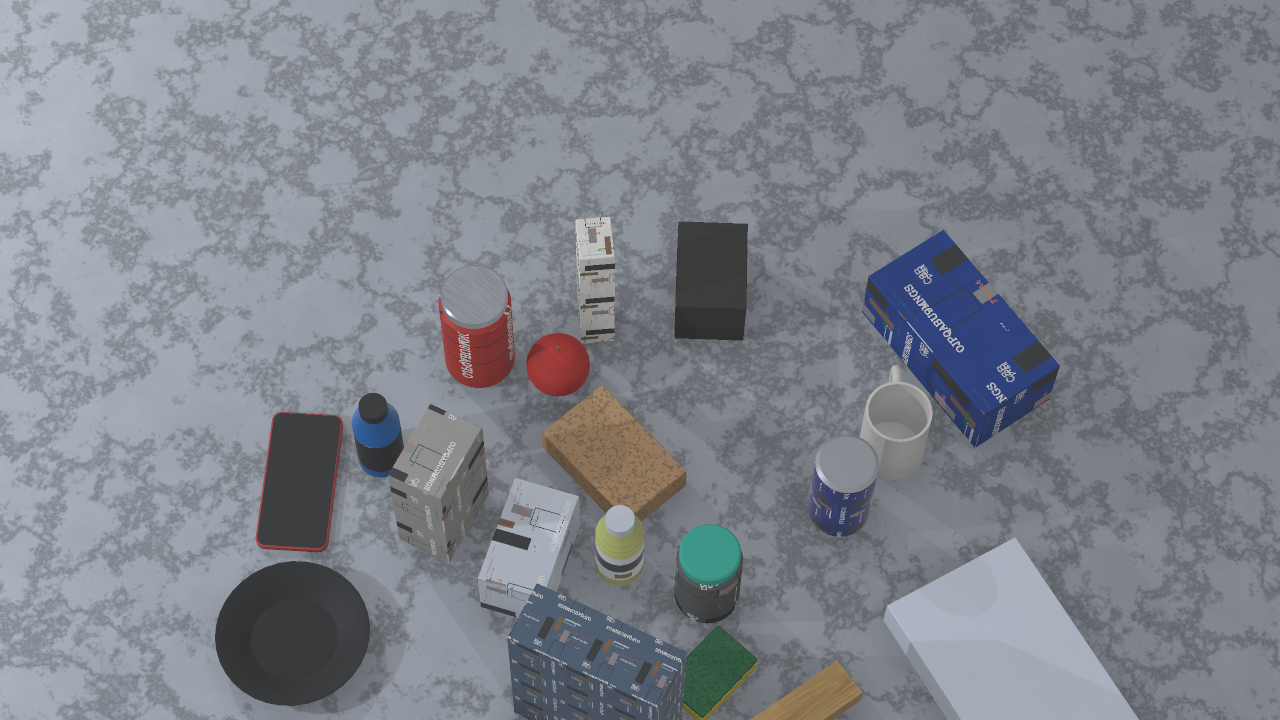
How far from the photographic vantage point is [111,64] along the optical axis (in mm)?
3098

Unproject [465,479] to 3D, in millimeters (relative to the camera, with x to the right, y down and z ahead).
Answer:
(-179, 122, 2732)

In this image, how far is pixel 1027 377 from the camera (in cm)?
283.0

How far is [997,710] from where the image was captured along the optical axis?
8.867 ft

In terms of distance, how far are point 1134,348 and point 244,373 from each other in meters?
0.978

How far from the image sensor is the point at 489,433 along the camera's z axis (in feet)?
9.470

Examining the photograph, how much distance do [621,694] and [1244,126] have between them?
106.9 cm

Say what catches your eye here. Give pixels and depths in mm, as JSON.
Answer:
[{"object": "mug", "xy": [897, 425], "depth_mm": 2891}]

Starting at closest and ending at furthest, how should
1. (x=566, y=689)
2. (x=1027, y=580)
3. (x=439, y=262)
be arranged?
1. (x=566, y=689)
2. (x=1027, y=580)
3. (x=439, y=262)

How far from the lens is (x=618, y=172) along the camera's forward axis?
3.038m

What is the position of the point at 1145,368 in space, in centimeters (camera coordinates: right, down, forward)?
(55.5, 0.9, 293.0)

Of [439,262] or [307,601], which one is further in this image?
[439,262]

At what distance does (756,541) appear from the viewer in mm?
2832

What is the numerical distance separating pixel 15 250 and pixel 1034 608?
1.191 m

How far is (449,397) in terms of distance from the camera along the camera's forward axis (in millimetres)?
2906

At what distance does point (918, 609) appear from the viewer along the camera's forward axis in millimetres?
2752

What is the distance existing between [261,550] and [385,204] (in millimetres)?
439

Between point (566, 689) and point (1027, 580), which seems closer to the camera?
point (566, 689)
